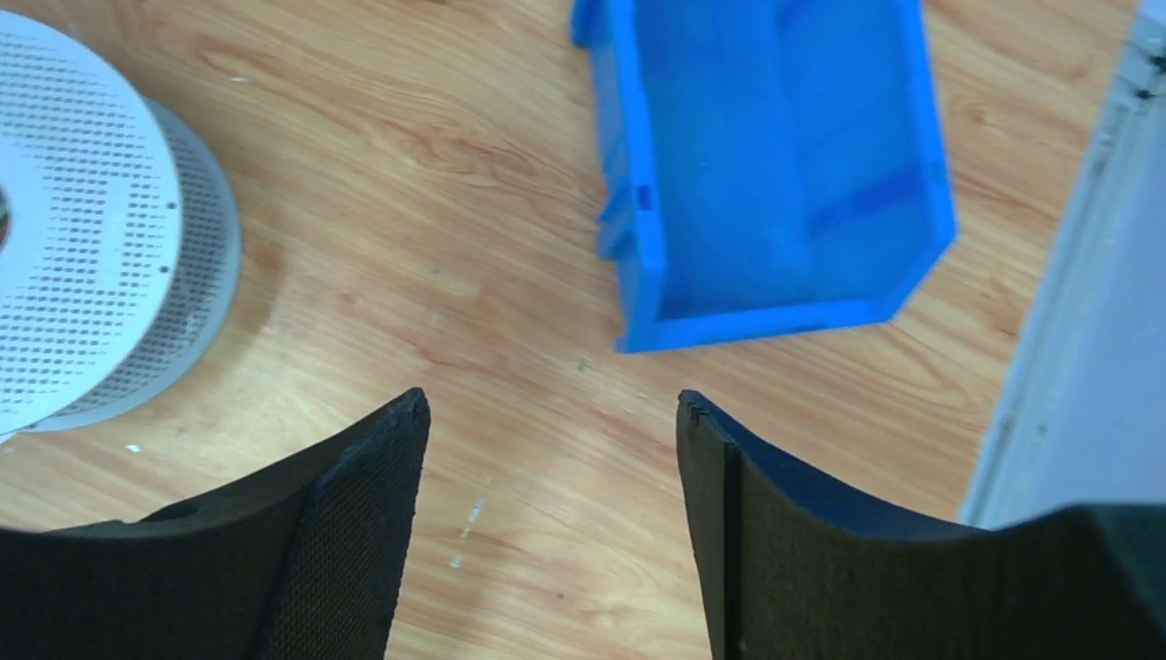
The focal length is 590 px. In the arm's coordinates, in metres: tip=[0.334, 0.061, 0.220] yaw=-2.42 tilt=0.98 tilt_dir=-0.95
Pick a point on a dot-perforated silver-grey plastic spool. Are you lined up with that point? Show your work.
Dot-perforated silver-grey plastic spool: at (123, 246)
Spot straight below the gripper: (519, 394)
Gap right in the image ≈ -0.185 m
Gap up in the image ≈ 0.067 m
Image right, in the arm's axes = (cos(yaw), sin(yaw)) = (cos(-2.42), sin(-2.42)) = (-0.751, -0.661)
Image up, in the arm's axes = (-sin(yaw), cos(yaw)) = (0.661, -0.751)
Move = gap right * image right + gap up * image up = -0.185 * (-0.751, -0.661) + 0.067 * (0.661, -0.751) = (0.183, 0.072) m
Target = tip + move = (0.334, 0.061) + (0.183, 0.072) = (0.517, 0.133) m
Distance to move = sqrt(0.183^2 + 0.072^2) = 0.197 m
Lined up (within 0.02 m)? 0.197 >= 0.02, so no
